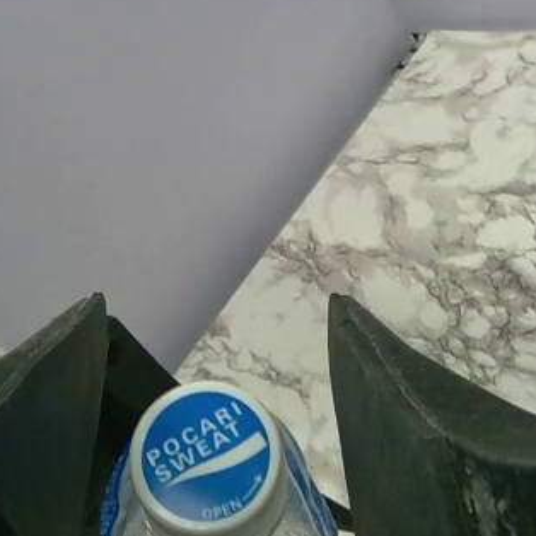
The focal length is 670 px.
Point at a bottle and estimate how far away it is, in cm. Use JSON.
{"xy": [219, 531], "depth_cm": 14.1}
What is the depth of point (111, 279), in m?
0.74
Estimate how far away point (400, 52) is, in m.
0.92
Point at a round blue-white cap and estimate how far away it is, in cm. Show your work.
Location: (207, 451)
Edge pixels: (136, 496), (282, 447)
Size in the image = √((282 − 136)² + (496 − 447)²) = 154 px
Physical size ≈ 3.4 cm
Depth = focal length × physical size / size in the image = 670 × 3.4 / 154 = 14.8 cm
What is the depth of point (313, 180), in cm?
87.8
